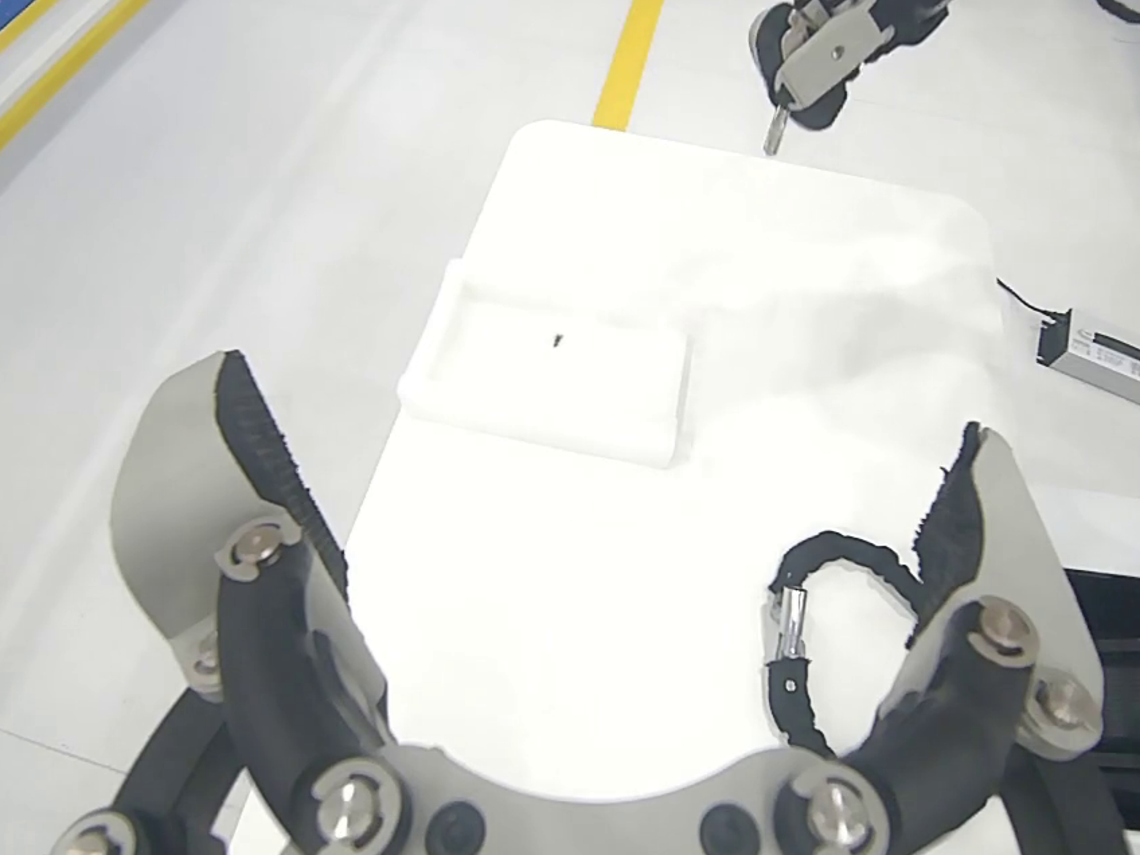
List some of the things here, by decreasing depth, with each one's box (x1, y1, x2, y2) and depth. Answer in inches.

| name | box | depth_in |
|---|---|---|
| small black part | [1036, 316, 1071, 366] | 56.7 |
| small black part | [766, 657, 833, 758] | 19.0 |

